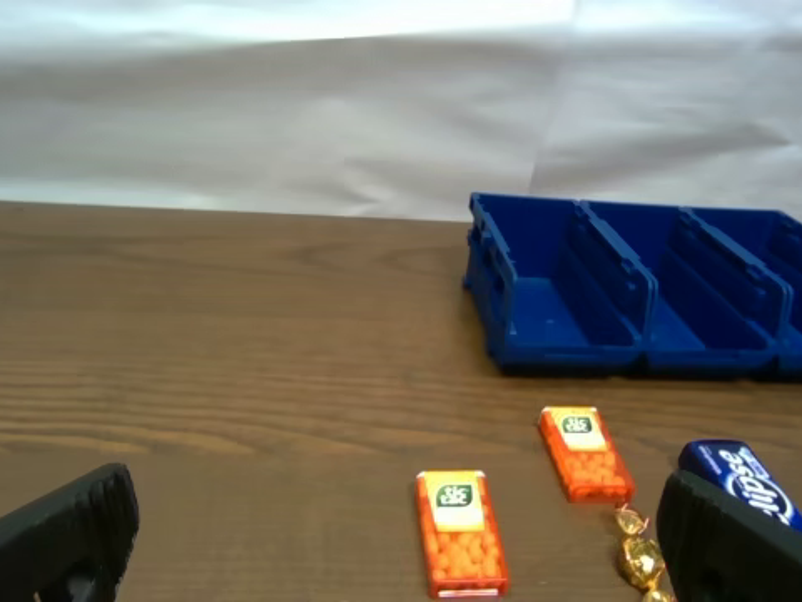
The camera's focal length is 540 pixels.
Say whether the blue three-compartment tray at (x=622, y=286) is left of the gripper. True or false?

False

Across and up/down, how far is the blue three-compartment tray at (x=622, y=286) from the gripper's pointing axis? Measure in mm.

154 millimeters to the right, then 92 millimeters down

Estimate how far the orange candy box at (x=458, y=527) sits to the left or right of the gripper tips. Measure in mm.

28 millimeters to the right

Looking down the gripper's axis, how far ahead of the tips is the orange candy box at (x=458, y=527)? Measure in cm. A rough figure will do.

About 12 centimeters

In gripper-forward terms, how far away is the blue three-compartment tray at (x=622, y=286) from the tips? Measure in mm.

About 298 millimeters

